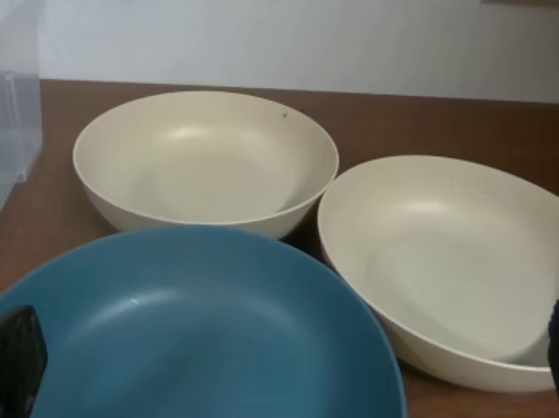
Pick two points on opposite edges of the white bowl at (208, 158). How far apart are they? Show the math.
Actual size ~ 19.8 cm
Edge pixels: (73, 156), (336, 169)
Size in the image = sqrt((336 - 73)**2 + (169 - 156)**2) = 263 px
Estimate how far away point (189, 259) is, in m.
0.303
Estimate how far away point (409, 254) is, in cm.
37.6
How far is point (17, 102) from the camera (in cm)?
37.2
